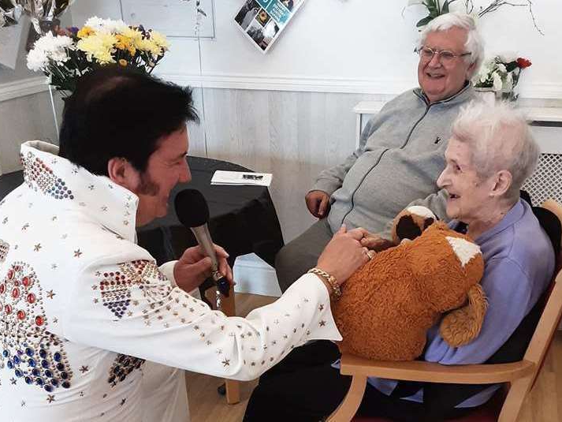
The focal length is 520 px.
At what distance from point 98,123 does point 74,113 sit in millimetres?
56

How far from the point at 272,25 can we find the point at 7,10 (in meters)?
1.07

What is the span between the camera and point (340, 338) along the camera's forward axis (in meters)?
1.06

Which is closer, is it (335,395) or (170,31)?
(335,395)

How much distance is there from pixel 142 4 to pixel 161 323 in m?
2.11

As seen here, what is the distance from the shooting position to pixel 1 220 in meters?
1.01

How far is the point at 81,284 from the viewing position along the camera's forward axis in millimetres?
842

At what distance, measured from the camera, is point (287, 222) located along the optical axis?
2.71m

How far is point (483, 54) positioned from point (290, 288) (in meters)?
1.35

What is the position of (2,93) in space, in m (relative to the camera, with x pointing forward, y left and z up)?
(2.32, 1.22, 0.52)

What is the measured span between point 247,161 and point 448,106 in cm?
112

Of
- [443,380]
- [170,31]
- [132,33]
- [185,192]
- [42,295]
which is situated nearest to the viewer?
[42,295]

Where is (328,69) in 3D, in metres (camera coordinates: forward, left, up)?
(2.39, -0.22, 0.64)

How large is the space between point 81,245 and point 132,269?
0.09 m

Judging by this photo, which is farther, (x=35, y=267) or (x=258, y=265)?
(x=258, y=265)

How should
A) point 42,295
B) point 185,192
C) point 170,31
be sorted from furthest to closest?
1. point 170,31
2. point 185,192
3. point 42,295

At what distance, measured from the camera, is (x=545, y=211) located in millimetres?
1261

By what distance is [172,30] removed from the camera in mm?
2544

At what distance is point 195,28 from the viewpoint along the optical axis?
8.22 ft

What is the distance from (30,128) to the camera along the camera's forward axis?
2.51 metres

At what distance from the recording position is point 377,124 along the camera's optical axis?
2.08 meters

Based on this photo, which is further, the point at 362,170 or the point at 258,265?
the point at 258,265

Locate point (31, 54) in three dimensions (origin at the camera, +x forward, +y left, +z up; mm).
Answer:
(1767, 838, 526)
